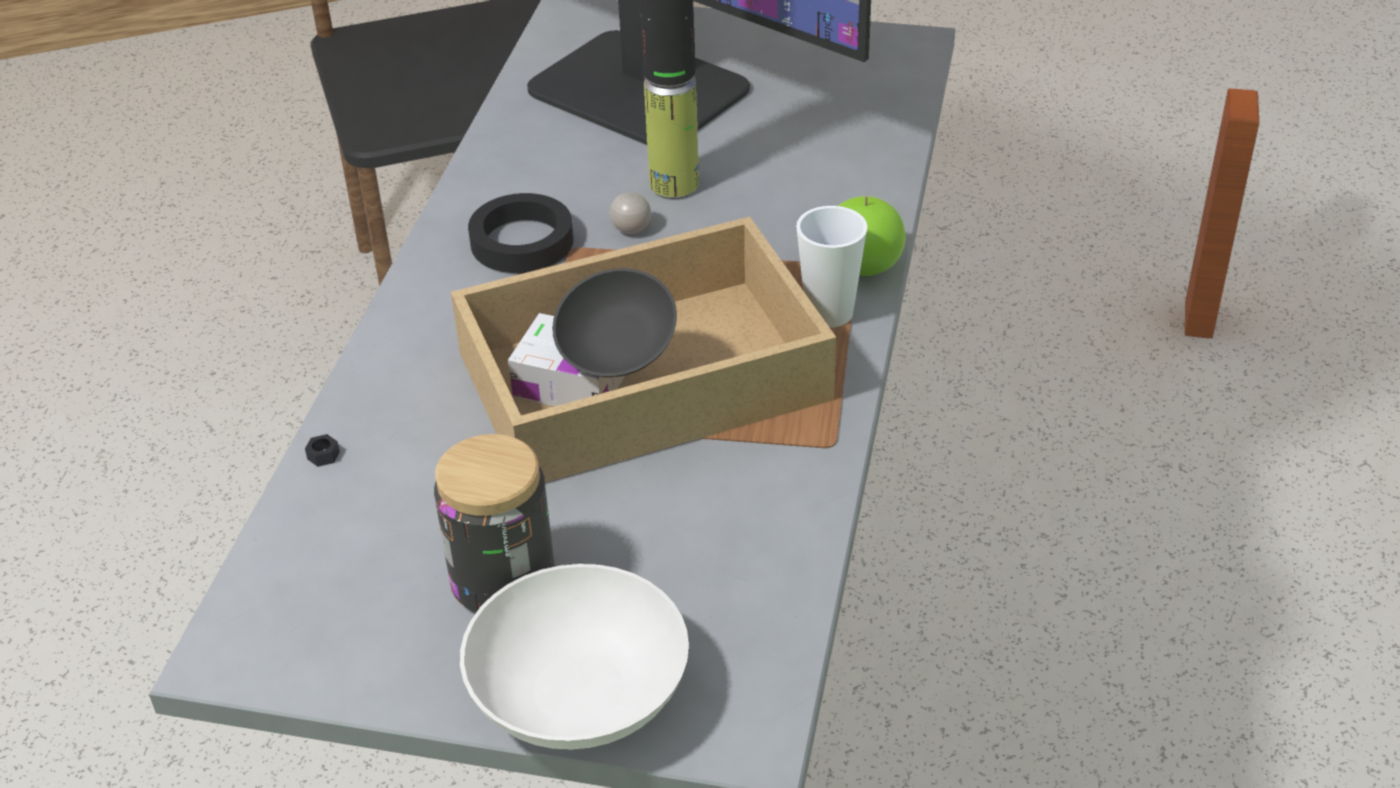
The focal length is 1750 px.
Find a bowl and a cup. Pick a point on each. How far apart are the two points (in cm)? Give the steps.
Bowl: pixel (574, 655), depth ≈ 138.3 cm
Cup: pixel (831, 260), depth ≈ 162.1 cm
Offset across the image ≈ 39.8 cm
Depth offset = 162.1 - 138.3 = 23.8 cm
Straight-line distance = sqrt(offset across the image^2 + depth offset^2) = sqrt(39.8^2 + 23.8^2) = 46.4 cm
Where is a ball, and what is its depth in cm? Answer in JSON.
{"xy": [630, 213], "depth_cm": 178.1}
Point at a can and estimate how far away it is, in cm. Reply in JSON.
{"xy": [672, 139], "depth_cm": 180.3}
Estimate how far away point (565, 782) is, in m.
2.379
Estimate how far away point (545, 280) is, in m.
1.640
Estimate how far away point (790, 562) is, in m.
1.458
